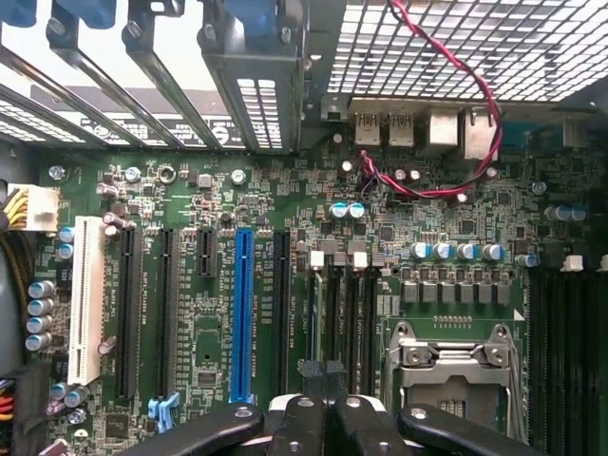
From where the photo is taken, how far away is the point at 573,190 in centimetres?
21.4

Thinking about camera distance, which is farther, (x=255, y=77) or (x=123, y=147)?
(x=123, y=147)

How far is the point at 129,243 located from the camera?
19.8 centimetres

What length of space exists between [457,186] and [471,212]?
19mm

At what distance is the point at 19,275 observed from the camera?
0.645 feet

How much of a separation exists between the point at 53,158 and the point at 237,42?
0.162 m

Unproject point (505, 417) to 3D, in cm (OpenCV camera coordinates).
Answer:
(11.1, 10.2, 20.3)

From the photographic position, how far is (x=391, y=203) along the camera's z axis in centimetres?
20.8

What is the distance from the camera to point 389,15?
11.2 cm

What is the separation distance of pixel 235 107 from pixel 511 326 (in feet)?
0.617

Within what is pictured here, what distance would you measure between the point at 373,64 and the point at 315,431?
0.129 metres

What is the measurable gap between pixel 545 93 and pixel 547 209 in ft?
0.239

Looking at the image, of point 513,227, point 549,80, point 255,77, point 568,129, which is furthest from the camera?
point 513,227

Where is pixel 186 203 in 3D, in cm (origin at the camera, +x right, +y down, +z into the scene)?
(-6.5, -1.6, 20.7)

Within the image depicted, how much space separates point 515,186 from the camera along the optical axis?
213 millimetres

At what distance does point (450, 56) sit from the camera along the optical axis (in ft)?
0.348

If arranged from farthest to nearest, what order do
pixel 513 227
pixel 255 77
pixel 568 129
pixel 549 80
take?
pixel 513 227 → pixel 568 129 → pixel 549 80 → pixel 255 77

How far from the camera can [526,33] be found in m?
0.121

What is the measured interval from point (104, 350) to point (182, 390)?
0.046 meters

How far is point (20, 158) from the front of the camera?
0.198m

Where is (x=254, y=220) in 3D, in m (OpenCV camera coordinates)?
(-0.027, -0.006, 0.208)
